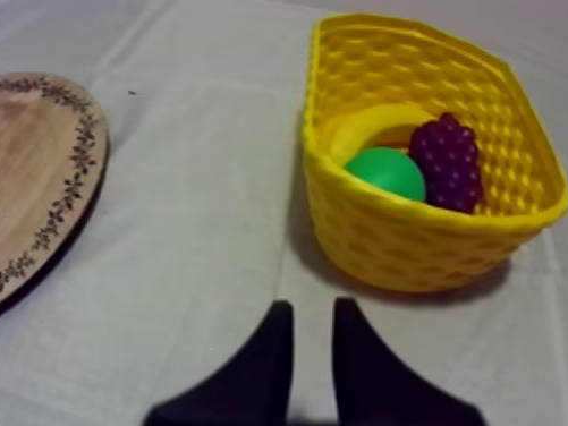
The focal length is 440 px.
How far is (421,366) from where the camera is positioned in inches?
10.41

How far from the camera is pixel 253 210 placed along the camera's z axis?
333 millimetres

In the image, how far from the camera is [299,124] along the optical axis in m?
0.401

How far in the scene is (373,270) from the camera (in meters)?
0.271

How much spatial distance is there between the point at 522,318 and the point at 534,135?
0.141m

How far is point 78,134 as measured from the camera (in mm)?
354

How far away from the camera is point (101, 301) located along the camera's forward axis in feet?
0.898

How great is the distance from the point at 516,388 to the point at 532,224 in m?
0.126

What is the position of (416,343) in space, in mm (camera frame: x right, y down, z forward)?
(87, 88, 275)

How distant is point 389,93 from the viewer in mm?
381

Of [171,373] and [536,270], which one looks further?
[536,270]

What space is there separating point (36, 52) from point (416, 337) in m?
0.509

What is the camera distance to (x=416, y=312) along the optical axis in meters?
0.290

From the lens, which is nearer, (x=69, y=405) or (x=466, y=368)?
(x=69, y=405)

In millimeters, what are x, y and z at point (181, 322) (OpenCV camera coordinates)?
(-66, 70, 272)

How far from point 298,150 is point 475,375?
0.760 ft

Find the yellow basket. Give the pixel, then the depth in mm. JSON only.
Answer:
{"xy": [438, 244], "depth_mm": 226}

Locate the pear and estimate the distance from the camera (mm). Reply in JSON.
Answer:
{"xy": [386, 172], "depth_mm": 297}

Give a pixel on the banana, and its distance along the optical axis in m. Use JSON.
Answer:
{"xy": [374, 124], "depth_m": 0.374}

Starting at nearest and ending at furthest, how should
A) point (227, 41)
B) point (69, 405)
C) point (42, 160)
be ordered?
point (69, 405)
point (42, 160)
point (227, 41)
